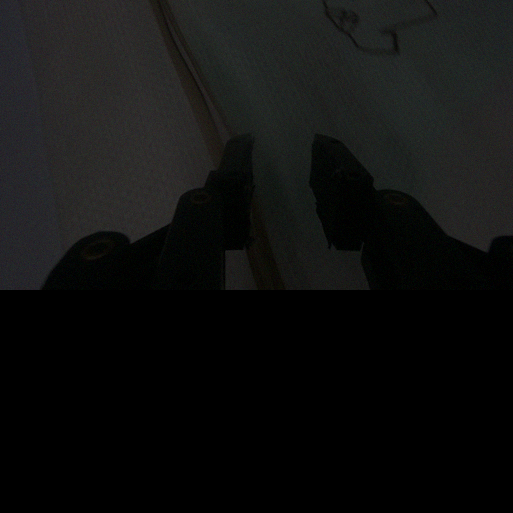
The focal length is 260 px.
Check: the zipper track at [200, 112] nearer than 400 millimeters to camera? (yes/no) yes
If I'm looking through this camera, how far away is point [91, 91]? 157 millimeters
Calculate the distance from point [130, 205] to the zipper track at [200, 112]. 63 millimeters
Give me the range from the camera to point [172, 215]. 120 millimeters
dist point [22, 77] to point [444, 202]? 248 millimeters
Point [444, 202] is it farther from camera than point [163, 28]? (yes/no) no
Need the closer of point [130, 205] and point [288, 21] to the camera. point [130, 205]
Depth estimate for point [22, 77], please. 154 millimeters
